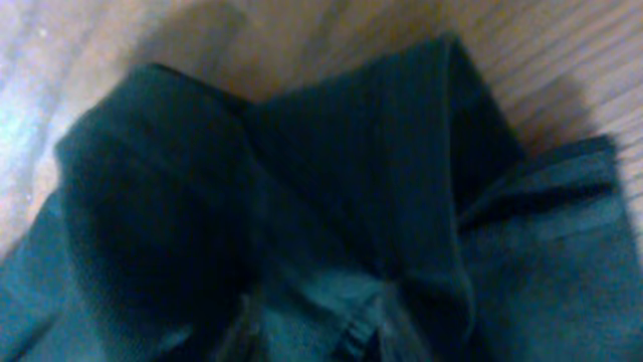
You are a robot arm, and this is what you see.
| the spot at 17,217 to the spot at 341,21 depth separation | 2.3 inches. |
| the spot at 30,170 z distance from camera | 5.1 inches. |
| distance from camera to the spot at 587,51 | 2.8 inches. |
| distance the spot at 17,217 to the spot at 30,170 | 1.1 inches. |
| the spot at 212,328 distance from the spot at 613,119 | 3.9 inches. |
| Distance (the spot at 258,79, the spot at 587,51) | 3.2 inches. |
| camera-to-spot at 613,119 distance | 2.9 inches. |
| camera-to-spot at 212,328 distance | 2.5 inches. |
